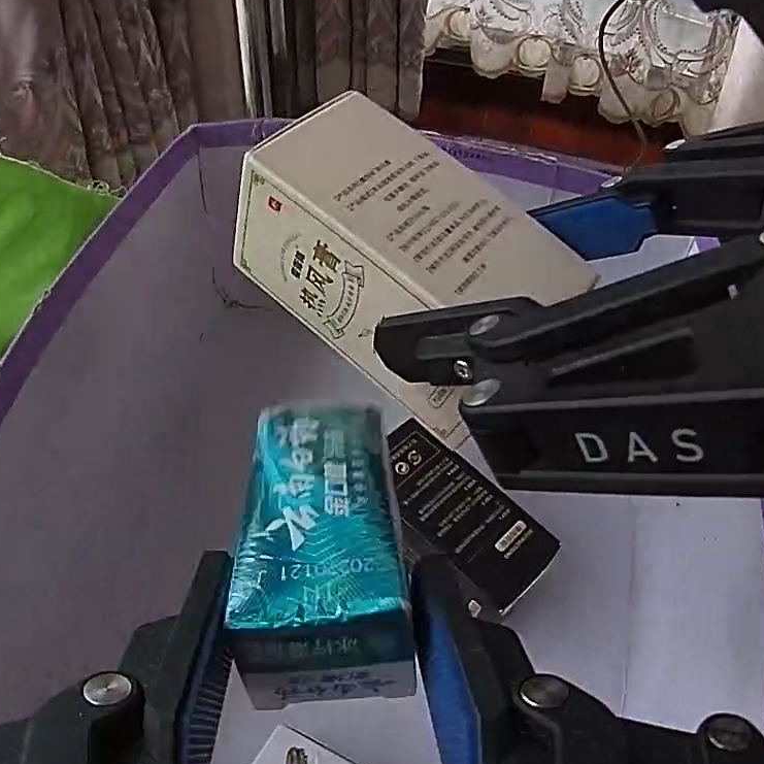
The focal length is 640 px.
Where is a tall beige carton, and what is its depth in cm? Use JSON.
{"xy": [362, 222], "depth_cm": 15.4}
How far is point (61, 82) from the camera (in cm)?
80.9
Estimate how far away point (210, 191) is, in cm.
29.7
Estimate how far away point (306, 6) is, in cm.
114.0
